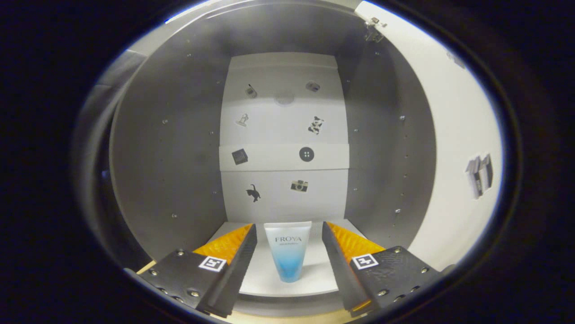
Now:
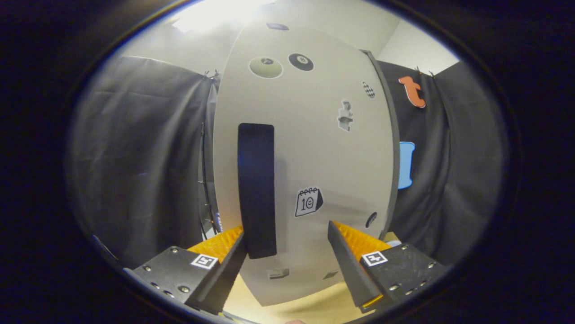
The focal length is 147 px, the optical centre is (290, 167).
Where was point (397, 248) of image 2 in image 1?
on the gripper
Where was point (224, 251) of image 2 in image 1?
on the gripper
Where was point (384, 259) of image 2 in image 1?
on the gripper
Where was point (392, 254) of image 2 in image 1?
on the gripper
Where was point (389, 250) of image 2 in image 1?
on the gripper
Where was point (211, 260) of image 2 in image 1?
on the gripper
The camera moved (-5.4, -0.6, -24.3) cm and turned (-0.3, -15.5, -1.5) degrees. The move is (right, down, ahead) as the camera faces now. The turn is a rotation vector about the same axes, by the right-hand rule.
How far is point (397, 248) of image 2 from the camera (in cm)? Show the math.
Same point in image 1: it moves with the camera, so can't triangulate
Depth by eye ≈ 6.8 cm
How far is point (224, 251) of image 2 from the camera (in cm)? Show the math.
Same point in image 1: it moves with the camera, so can't triangulate
Depth by eye ≈ 8.4 cm
